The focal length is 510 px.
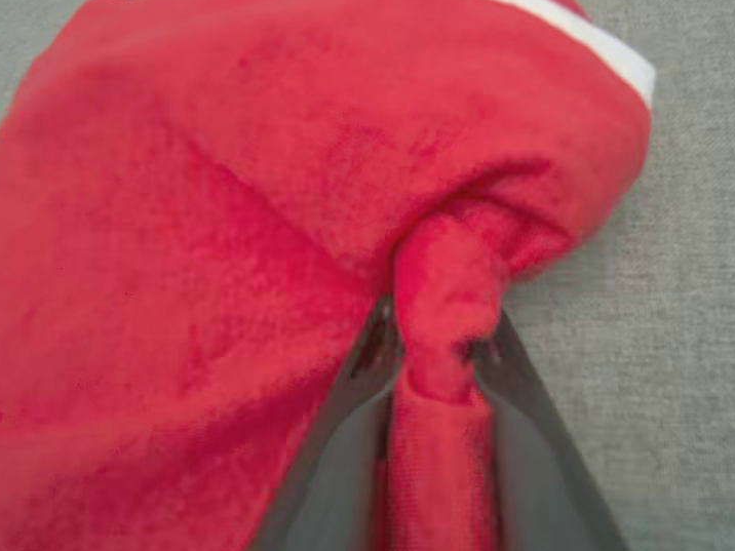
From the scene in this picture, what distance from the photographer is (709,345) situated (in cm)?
9.1

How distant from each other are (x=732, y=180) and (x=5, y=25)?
29.2cm

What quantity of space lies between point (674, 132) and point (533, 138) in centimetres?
5.2

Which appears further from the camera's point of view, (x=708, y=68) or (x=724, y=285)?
(x=708, y=68)

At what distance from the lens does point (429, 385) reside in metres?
0.076

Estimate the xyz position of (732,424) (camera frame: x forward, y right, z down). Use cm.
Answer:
(8.4, 6.5, 2.7)

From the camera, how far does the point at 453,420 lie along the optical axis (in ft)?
0.234

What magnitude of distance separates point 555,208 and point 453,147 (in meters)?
0.021

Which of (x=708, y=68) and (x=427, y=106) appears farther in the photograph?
(x=708, y=68)

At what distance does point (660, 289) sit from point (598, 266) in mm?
13

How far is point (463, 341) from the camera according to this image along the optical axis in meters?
0.080

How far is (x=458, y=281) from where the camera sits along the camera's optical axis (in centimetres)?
8.4

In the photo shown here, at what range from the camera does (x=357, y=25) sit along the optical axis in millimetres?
98

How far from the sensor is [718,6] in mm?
123

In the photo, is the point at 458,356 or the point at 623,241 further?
the point at 623,241

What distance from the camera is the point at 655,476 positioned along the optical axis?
8.5 cm

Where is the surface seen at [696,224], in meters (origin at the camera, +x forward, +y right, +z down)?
(0.100, 0.070, -0.011)

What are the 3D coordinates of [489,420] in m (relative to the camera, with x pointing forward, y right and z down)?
(0.072, 0.018, 0.021)

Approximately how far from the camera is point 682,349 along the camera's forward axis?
92 mm

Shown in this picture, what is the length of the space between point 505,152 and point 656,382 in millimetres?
52
